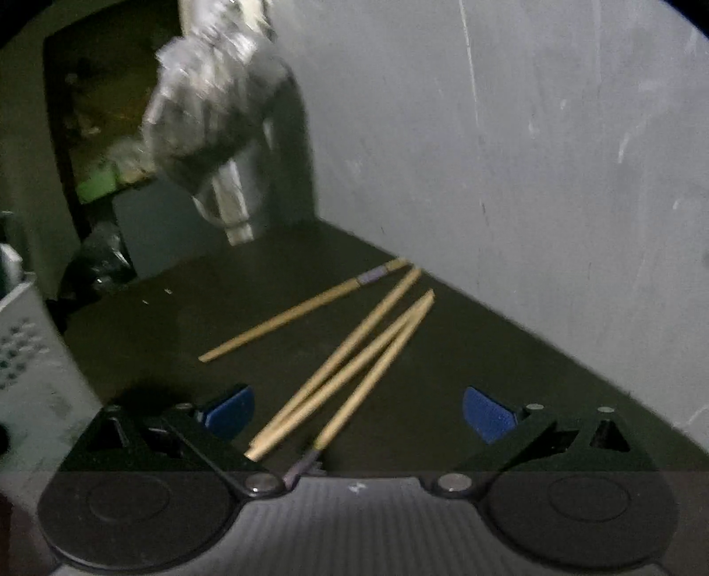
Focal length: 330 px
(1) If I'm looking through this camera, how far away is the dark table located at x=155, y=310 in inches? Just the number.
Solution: 14.4
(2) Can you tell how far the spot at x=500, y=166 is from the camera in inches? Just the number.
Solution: 8.3
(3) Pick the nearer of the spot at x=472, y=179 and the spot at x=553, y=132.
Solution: spot at x=553, y=132
